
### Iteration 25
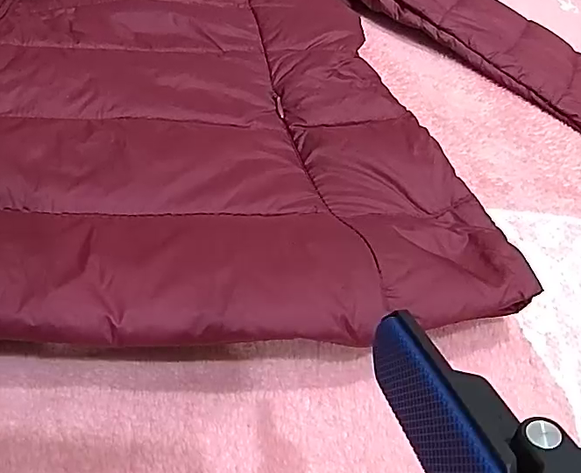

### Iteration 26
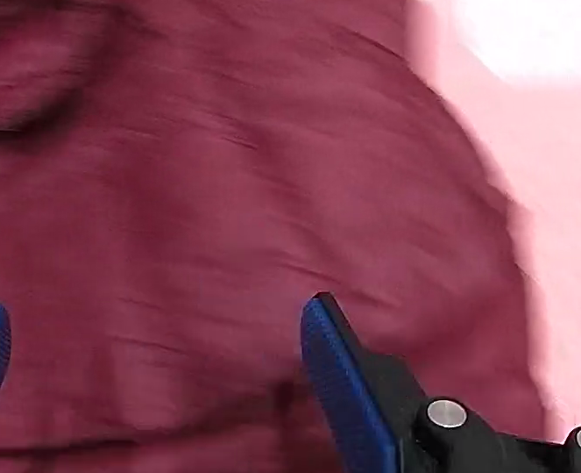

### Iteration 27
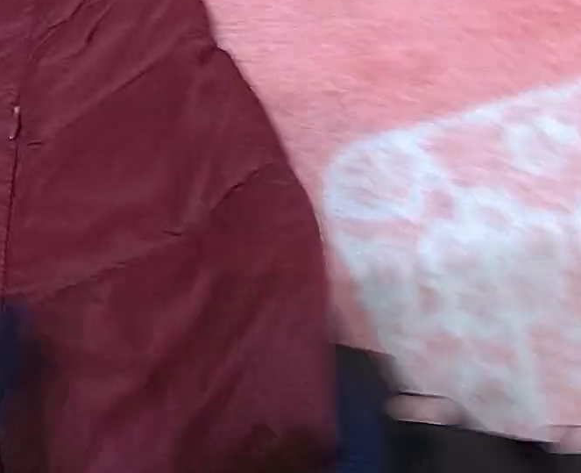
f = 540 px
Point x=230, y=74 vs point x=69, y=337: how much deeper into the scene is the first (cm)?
around 3.0 centimeters
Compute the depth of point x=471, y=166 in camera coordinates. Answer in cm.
around 12.8 centimeters
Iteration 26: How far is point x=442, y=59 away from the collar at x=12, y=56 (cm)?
around 26.1 centimeters
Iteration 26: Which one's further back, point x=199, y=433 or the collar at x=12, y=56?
the collar at x=12, y=56
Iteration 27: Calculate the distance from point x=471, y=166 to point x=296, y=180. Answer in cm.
around 4.4 centimeters
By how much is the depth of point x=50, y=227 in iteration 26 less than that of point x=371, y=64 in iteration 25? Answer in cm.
14.0 centimeters
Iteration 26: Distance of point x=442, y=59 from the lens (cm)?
around 24.7 centimeters
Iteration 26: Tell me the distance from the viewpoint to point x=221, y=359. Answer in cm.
around 17.1 centimeters
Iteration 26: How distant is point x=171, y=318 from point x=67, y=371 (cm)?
around 4.1 centimeters
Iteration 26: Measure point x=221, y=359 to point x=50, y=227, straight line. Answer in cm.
around 10.4 centimeters
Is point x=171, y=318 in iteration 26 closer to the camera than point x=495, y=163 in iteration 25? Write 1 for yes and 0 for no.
1
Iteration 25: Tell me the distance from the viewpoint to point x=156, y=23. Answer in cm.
around 30.8 centimeters
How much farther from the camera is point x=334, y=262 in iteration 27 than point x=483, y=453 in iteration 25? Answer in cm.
5.1 centimeters
